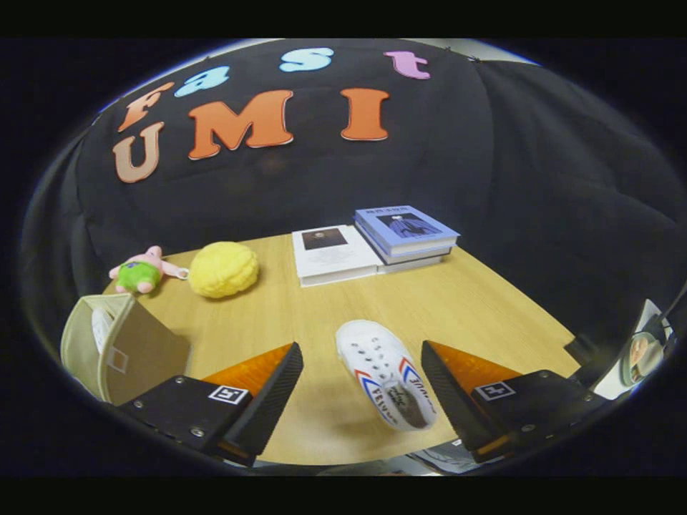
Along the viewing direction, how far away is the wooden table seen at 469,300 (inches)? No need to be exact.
15 inches
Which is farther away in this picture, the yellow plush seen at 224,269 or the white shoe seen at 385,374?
the yellow plush
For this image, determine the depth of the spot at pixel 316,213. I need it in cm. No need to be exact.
87 centimeters
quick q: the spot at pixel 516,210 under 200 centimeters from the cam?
yes
